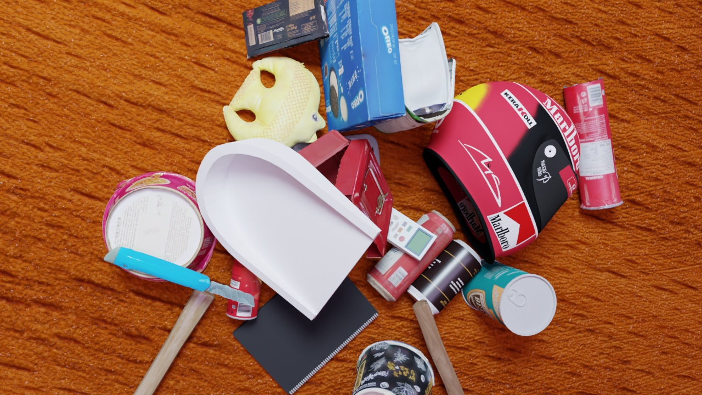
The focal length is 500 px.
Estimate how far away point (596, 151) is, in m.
0.894
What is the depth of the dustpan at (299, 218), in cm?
71.1
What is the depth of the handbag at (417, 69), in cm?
78.0
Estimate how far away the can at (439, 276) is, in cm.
88.2
